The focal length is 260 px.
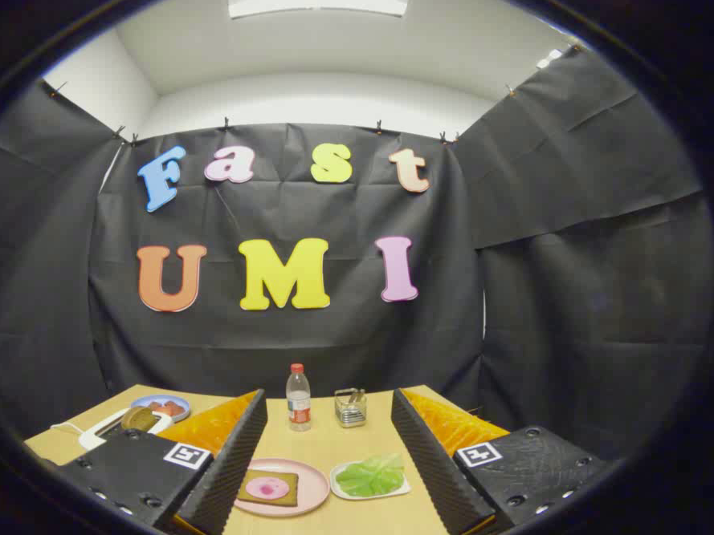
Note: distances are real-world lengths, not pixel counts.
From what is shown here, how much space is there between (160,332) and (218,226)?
55.8 centimetres

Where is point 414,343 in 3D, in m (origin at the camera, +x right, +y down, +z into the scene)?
(0.253, 0.372, 1.052)

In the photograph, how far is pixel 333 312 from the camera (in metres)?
1.00

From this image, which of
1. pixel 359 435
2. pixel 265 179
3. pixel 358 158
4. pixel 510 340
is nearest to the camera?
pixel 359 435

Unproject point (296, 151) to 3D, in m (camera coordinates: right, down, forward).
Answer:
(-0.271, -0.628, 1.080)

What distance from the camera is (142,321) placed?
0.75m

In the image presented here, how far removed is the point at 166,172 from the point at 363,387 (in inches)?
56.94

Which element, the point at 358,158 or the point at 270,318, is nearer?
the point at 270,318

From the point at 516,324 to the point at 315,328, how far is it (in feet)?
2.64

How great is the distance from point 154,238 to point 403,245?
1084 mm

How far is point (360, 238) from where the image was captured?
1.08m

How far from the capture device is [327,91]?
119.5 cm

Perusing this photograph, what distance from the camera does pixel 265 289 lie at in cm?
95.8

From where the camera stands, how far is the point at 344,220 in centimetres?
108.7

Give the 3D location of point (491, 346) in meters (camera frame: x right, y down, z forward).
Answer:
(0.592, 0.380, 0.962)

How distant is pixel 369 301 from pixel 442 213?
1.901ft

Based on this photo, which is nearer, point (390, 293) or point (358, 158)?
point (390, 293)

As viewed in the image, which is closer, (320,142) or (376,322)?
(376,322)

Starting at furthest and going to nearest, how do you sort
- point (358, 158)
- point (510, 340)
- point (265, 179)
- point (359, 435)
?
point (358, 158) > point (265, 179) > point (510, 340) > point (359, 435)

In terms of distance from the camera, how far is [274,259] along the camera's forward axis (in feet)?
3.23

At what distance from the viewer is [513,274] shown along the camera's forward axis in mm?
899

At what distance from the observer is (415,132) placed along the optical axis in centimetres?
122.9

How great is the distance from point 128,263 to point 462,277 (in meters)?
1.45
